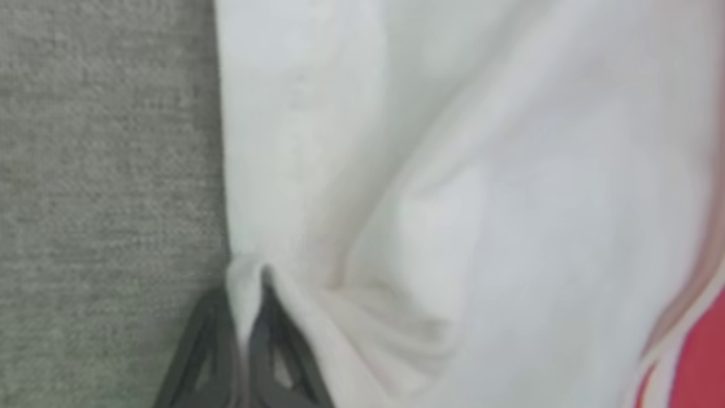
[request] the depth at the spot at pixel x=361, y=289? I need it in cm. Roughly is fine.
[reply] 10
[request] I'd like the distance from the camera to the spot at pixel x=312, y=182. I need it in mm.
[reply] 98
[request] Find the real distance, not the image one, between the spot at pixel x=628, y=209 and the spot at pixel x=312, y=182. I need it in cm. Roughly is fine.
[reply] 6
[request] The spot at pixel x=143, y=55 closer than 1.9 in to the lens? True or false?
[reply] False
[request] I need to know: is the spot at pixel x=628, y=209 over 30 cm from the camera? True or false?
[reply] False
